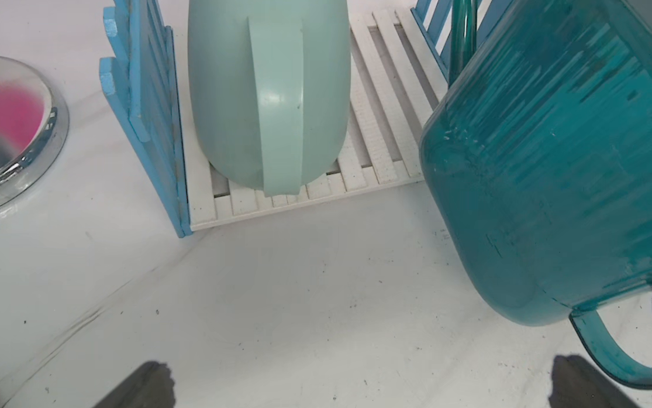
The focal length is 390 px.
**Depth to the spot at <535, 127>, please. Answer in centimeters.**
~20.7 cm

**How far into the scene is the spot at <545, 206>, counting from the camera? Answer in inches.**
~8.6 in

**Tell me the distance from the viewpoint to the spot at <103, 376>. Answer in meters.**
~0.280 m

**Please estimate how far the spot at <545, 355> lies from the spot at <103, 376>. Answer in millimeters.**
~323 mm

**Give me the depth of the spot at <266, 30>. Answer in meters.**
~0.200 m

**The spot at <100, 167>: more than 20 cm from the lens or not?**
Yes

